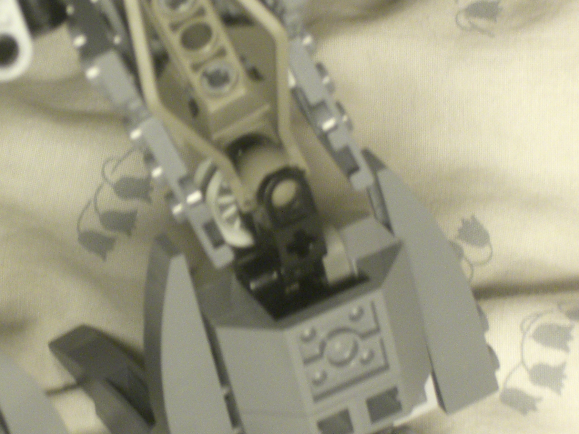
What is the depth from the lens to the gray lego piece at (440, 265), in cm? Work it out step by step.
Edges: (368, 152), (448, 412)
True size across the view ≈ 4.3 cm
Size in the image = √((448 - 368)² + (412 - 152)²) = 272 px
Focal length ≈ 2490 px
Depth = focal length · true size / size in the image = 2490 · 4.3 / 272 = 39.4 cm
